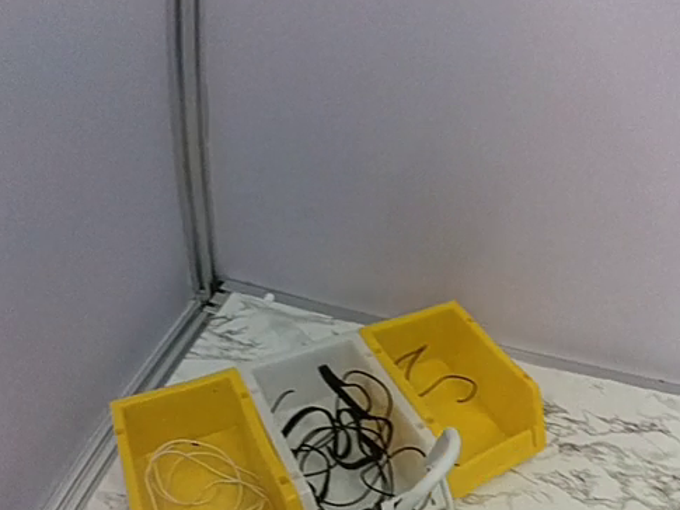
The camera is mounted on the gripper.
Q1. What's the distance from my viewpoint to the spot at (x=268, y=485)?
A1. ~351 mm

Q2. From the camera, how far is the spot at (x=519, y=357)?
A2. ~544 mm

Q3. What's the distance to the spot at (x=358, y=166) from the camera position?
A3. ~506 mm

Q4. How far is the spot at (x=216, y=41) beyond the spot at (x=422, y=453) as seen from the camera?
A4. ~124 mm

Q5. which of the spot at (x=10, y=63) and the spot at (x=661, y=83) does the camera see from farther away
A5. the spot at (x=661, y=83)

